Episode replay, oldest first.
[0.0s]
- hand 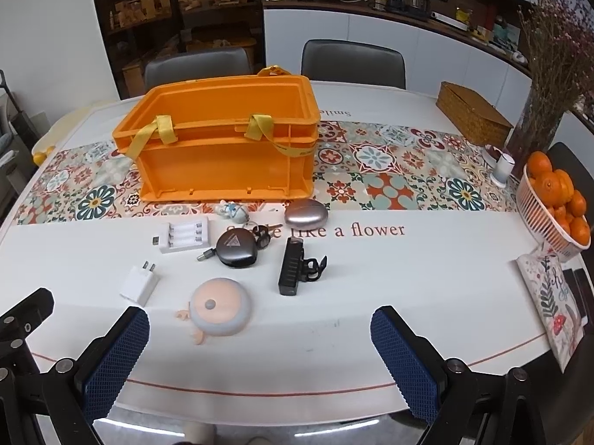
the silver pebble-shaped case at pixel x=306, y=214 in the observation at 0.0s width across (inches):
2.5
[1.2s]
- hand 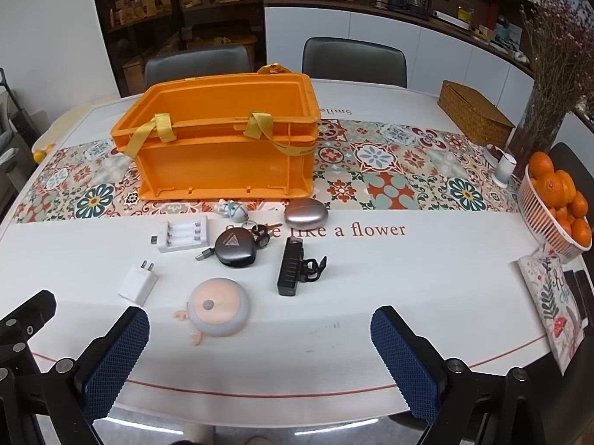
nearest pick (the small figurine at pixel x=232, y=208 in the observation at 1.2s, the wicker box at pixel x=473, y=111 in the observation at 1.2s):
small figurine
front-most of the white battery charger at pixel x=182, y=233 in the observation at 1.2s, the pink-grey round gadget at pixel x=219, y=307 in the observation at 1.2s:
pink-grey round gadget
